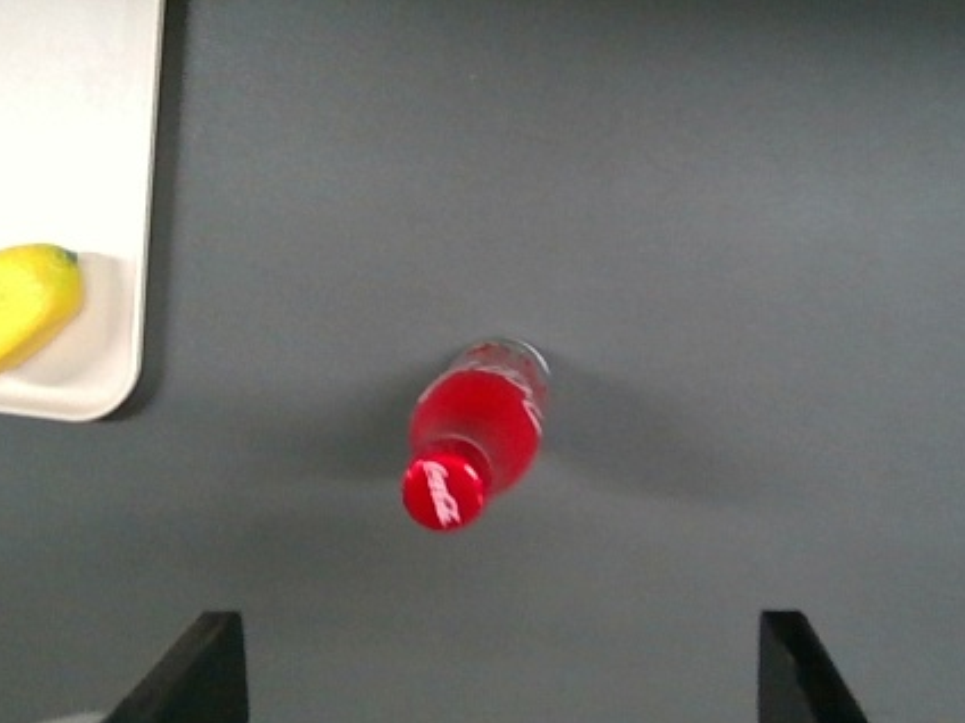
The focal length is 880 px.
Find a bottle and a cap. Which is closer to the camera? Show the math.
Bottle: at (479, 417), depth ~ 31.3 cm
Cap: at (442, 489), depth ~ 27.6 cm
Comparison: 27.6 < 31.3
Closer: cap
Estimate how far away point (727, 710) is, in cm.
47.8
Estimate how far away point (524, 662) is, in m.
0.477
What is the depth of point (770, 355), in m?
0.454
